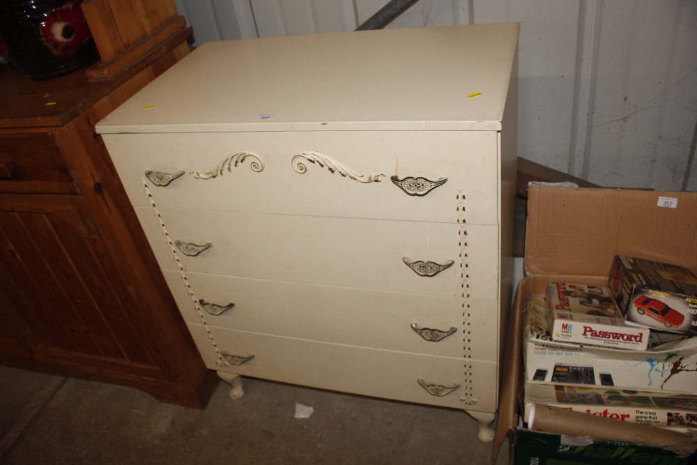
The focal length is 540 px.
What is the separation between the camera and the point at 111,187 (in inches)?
48.2

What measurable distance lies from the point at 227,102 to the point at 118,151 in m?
0.26

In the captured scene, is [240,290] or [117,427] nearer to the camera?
[240,290]

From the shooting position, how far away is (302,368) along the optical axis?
1.42 m

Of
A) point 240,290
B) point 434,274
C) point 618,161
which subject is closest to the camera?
point 434,274

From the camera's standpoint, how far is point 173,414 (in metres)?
1.62

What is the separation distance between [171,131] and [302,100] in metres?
0.26

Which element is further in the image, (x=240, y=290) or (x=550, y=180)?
(x=550, y=180)

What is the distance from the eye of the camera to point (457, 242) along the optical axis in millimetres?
1028

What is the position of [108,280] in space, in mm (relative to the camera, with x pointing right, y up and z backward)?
(-606, -121, -1366)

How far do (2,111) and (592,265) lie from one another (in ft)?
4.80

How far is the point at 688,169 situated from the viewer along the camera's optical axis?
1.50 metres

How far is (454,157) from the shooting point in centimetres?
92

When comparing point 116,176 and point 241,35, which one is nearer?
point 116,176

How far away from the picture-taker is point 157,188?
3.83 feet

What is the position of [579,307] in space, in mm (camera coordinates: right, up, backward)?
(566, -183, -1326)

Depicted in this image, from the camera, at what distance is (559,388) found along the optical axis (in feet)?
4.10

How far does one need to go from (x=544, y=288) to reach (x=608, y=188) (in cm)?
32

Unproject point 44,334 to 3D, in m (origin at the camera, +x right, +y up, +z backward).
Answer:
(-0.92, -0.31, -1.63)

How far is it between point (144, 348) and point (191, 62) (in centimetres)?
78

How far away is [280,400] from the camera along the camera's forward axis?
1620 mm

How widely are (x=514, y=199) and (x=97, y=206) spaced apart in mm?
1074

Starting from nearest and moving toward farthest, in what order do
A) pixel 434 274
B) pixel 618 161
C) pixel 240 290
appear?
1. pixel 434 274
2. pixel 240 290
3. pixel 618 161
